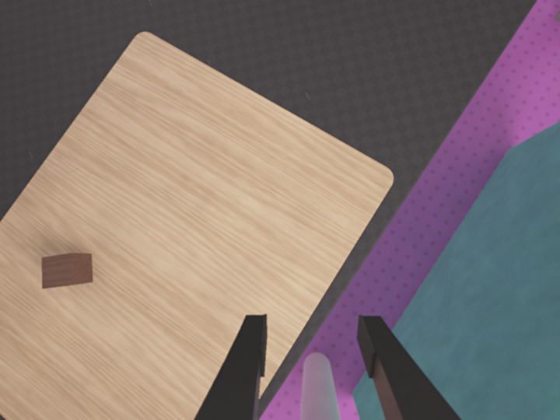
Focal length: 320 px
* **direct distance the point at (207, 121)–the cube near (66, 270) (m):** 0.16
* **viewer distance to the point at (275, 267) (m):** 0.26
* **the cube near (66, 270) z distance from camera (m):** 0.25
* **the point at (85, 292)-the point at (402, 210) closer to camera:** point at (85, 292)
* **range to the point at (207, 121) (m):** 0.28
* **front-most of the point at (448, 232), the point at (148, 260):** point at (148, 260)
* **the point at (80, 59) z-depth (m):** 0.30
